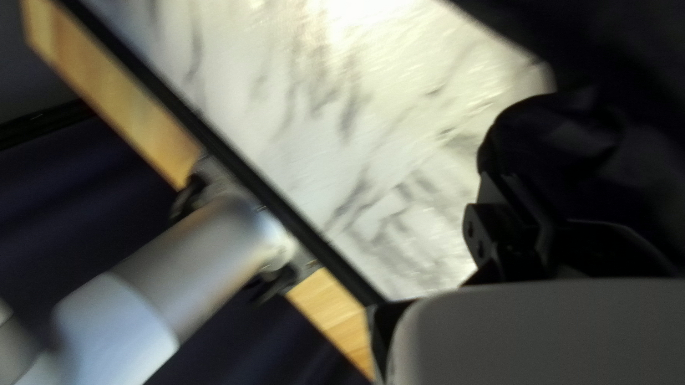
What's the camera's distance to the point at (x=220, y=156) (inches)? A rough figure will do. 15
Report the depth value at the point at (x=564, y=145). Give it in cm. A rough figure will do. 17
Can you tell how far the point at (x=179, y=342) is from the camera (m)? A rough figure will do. 0.35
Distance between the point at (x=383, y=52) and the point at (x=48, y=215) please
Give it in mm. 644
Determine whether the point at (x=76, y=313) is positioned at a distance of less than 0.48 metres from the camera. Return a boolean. true
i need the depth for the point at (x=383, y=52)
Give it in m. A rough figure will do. 0.25
